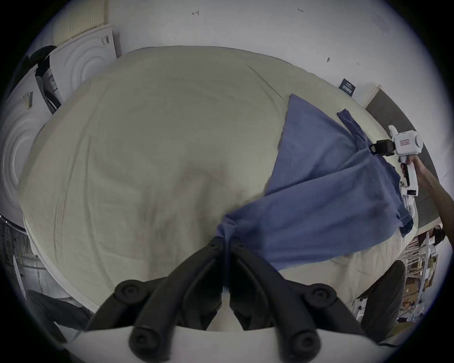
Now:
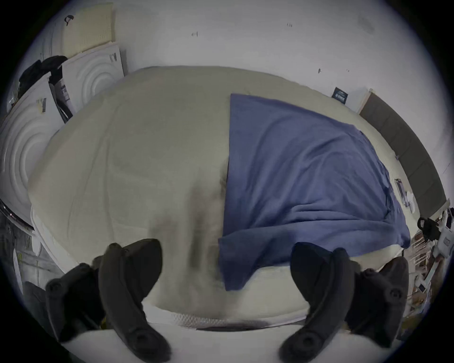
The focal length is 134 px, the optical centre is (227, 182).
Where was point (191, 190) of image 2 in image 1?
[196, 208]
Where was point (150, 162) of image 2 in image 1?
[138, 165]
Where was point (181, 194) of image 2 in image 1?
[181, 213]
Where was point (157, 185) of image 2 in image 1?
[148, 199]
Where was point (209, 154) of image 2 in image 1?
[217, 153]
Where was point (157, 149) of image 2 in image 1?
[147, 145]
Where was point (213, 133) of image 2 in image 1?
[220, 123]
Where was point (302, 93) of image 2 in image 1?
[312, 81]
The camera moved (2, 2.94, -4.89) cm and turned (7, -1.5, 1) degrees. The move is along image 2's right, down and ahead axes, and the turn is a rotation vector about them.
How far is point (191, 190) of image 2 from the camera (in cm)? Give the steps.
Same point in image 1: (196, 208)
Lens distortion: small
Without the rotation = (196, 208) rotated by (-7, 1.5, -1) degrees = (199, 226)
Parallax in y = 226 - 190 = 36 px
Pixels from centre = 226 - 182 = 44 px
Depth = (focal length × move down - pixels from centre × move ahead) / parallax = (134 × 2.94 - 44 × (-4.89)) / 36 = (393.96 - (-215.16)) / 36 = 609.12 / 36 = 16.9 cm
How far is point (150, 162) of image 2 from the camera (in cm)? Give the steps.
Same point in image 1: (138, 165)
Lens distortion: too large to triangulate
Estimated depth ≈ 18.8 cm
